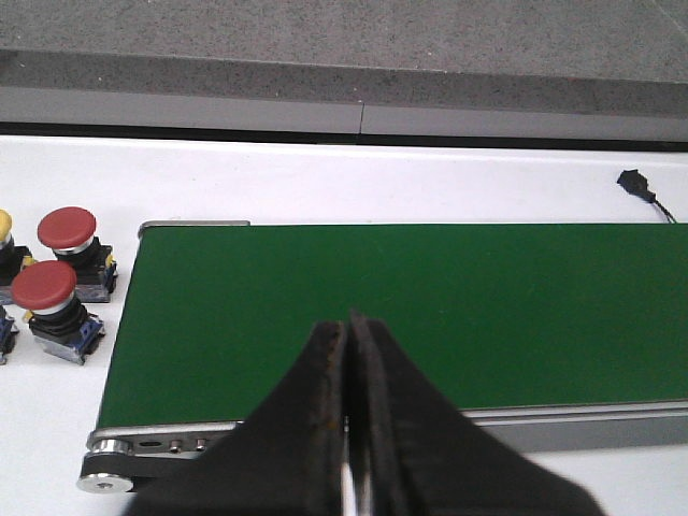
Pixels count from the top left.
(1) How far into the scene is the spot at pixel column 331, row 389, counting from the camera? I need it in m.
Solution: About 0.083 meters from the camera.
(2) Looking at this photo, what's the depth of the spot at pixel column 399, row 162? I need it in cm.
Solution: 56.4 centimeters from the camera.
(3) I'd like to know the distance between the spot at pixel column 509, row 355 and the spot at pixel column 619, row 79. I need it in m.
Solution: I get 0.345 meters.
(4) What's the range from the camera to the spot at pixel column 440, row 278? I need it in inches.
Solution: Depth: 14.7 inches.
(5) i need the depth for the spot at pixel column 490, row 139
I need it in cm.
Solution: Roughly 59.4 centimeters.
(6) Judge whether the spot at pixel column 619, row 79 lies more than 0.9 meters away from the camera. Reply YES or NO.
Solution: NO
